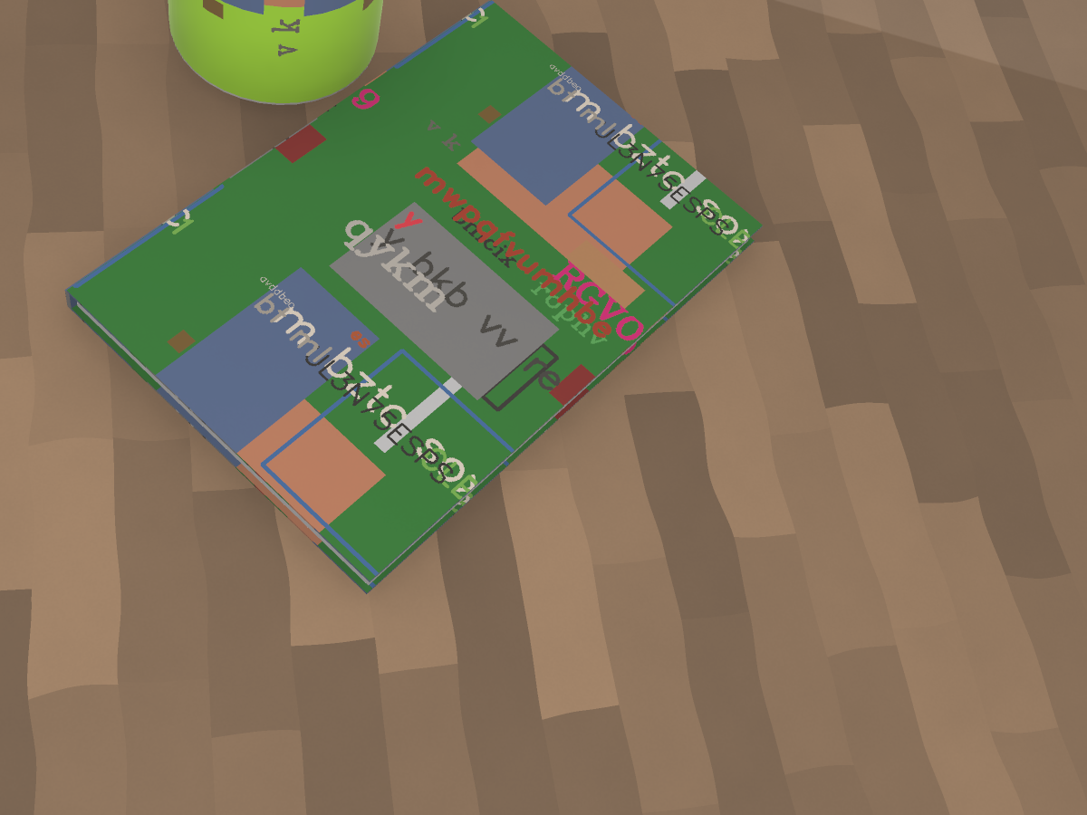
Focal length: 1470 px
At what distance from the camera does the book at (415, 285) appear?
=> approximately 0.482 m
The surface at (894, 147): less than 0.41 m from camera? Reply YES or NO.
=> NO
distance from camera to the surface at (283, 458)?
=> approximately 0.444 m
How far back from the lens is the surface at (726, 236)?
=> approximately 0.517 m
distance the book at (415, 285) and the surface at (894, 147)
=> approximately 0.205 m
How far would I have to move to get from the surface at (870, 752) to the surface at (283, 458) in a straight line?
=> approximately 0.198 m
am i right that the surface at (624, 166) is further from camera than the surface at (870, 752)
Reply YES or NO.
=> YES
